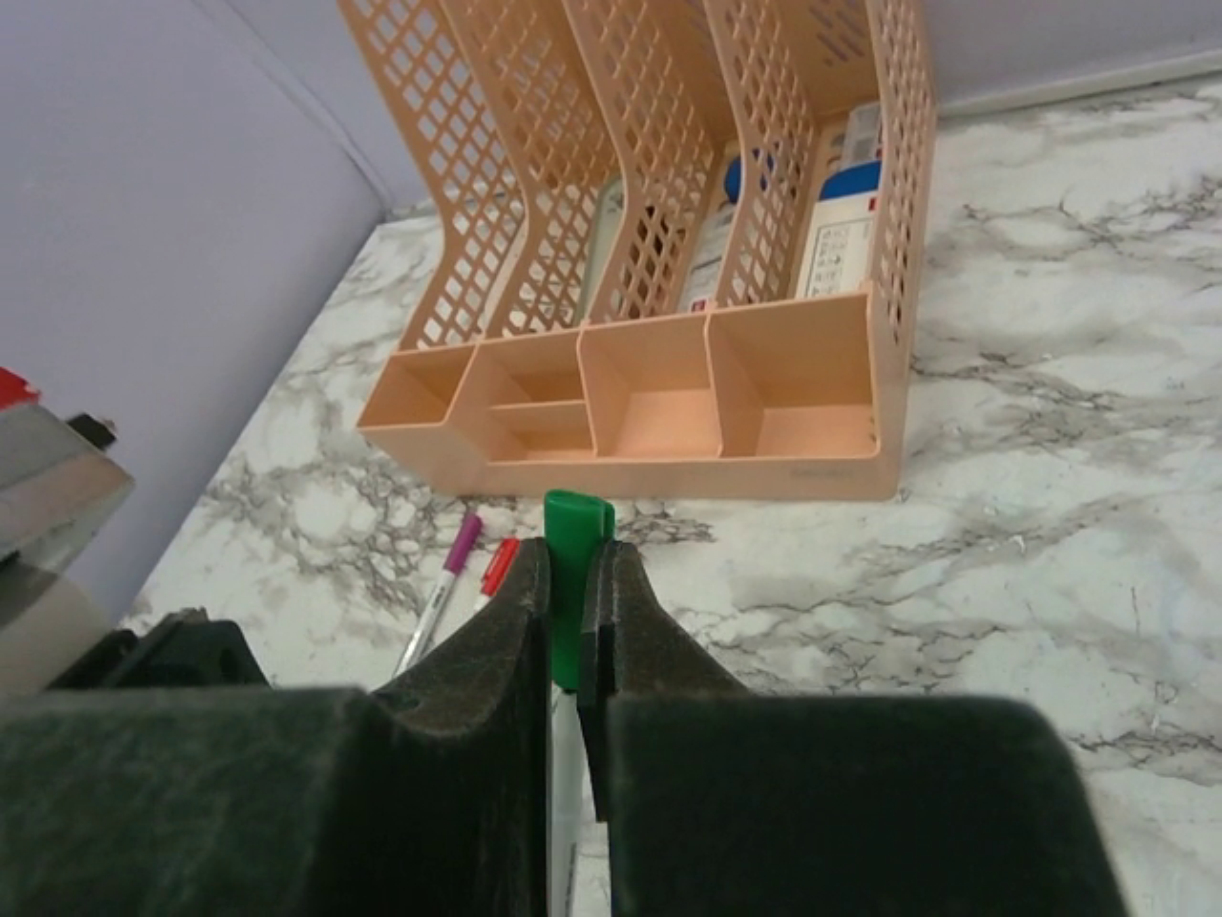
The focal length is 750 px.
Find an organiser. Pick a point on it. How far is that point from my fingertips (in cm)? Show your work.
Where the fingertips would meet: at (580, 554), depth ≈ 14.9 cm
Organiser: at (575, 128), depth ≈ 57.4 cm
Forward = object depth - fingertip depth = 57.4 - 14.9 = 42.5 cm
Right of the fingertips ≈ -2.3 cm
Down from the fingertips ≈ -27.3 cm
Distance = √(forward² + right² + down²) = √(42.5² + (-2.3)² + (-27.3)²) = 50.6 cm
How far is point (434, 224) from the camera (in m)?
0.797
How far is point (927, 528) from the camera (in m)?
0.367
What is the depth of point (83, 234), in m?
0.653
